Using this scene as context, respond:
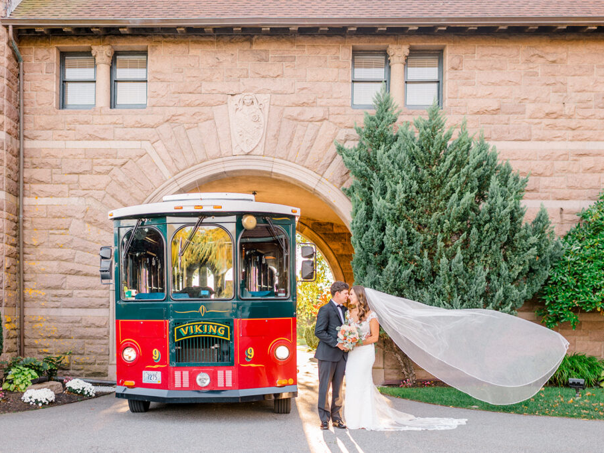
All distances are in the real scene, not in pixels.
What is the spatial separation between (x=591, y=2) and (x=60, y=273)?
11.4 metres

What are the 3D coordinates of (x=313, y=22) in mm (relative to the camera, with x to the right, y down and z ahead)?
(218, -3696, 10537)

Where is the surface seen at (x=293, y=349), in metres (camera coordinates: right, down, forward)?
(-0.11, 1.62, 7.70)

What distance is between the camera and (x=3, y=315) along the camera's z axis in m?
10.3

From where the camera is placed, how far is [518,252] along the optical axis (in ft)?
31.8

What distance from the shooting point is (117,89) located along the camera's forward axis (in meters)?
11.4

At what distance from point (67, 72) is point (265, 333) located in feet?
23.4

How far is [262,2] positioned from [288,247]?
597 cm

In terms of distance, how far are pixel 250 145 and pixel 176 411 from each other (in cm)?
502

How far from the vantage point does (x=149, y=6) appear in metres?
11.3

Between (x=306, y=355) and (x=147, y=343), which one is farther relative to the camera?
(x=306, y=355)

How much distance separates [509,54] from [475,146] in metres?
2.27

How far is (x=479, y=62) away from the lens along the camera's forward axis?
35.7 feet

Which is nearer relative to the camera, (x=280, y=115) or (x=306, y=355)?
(x=280, y=115)

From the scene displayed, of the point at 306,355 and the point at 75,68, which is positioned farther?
the point at 306,355

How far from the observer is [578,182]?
10751 millimetres

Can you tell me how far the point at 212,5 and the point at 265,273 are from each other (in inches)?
246

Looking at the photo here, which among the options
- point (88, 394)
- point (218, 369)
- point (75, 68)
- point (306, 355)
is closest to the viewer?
point (218, 369)

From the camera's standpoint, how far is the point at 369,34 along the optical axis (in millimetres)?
10918

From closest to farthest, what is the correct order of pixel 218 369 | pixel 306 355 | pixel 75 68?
pixel 218 369 < pixel 75 68 < pixel 306 355

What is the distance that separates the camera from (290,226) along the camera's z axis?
785 cm

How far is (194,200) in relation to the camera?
7721mm

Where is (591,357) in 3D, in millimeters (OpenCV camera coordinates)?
(5195, 2341, 10320)
